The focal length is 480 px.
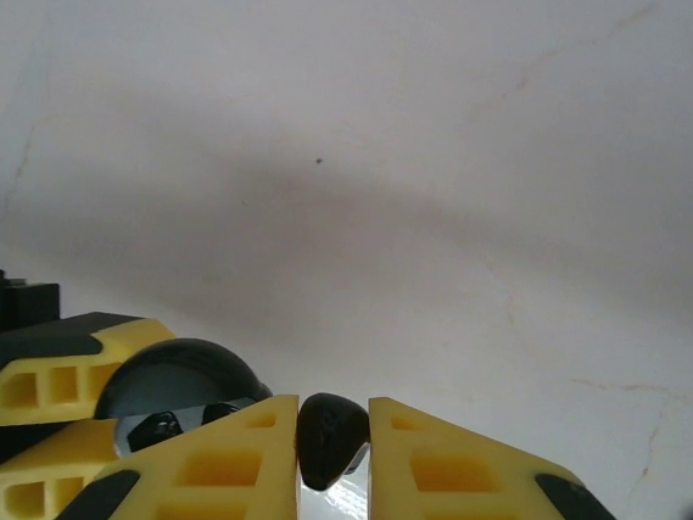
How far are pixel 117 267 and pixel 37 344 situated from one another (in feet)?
0.659

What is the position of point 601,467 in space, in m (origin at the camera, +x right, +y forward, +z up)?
(0.111, 0.213, -0.090)

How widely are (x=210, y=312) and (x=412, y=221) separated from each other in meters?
0.136

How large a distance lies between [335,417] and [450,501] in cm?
3.0

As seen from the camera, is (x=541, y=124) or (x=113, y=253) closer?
(x=541, y=124)

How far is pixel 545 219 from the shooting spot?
0.236m

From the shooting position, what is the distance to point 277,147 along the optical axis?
29.4 cm

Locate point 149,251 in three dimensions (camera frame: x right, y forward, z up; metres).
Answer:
(-0.133, 0.317, 0.006)

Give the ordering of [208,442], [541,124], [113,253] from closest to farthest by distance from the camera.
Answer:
[208,442] → [541,124] → [113,253]

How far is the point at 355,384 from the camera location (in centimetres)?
25.6

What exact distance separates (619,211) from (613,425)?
97 mm

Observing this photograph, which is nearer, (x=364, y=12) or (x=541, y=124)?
(x=541, y=124)

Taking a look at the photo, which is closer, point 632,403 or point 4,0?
point 632,403

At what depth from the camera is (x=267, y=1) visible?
0.314 m

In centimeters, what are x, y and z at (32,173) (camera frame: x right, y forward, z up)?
(-25.3, 37.0, 7.0)

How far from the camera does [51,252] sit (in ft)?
1.145

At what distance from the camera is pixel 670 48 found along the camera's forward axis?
0.228 m

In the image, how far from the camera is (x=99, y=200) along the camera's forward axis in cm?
34.0

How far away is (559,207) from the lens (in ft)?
0.769

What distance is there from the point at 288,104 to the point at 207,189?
7.6cm

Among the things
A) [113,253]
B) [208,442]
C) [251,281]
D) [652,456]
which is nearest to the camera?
[208,442]

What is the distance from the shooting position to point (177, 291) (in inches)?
11.95

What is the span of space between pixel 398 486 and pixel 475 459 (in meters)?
0.015
